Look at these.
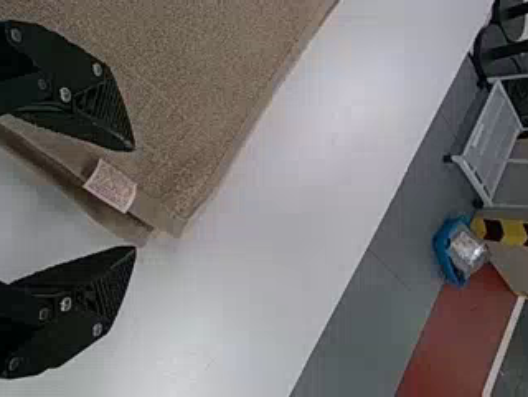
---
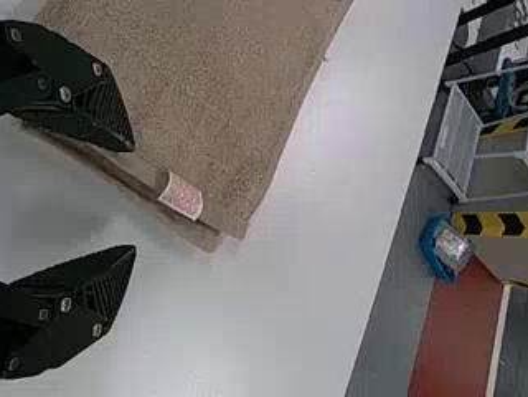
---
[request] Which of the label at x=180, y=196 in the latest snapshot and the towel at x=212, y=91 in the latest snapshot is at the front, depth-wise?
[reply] The nearer one is the label.
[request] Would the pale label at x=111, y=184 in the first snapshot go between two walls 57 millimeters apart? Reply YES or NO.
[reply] YES
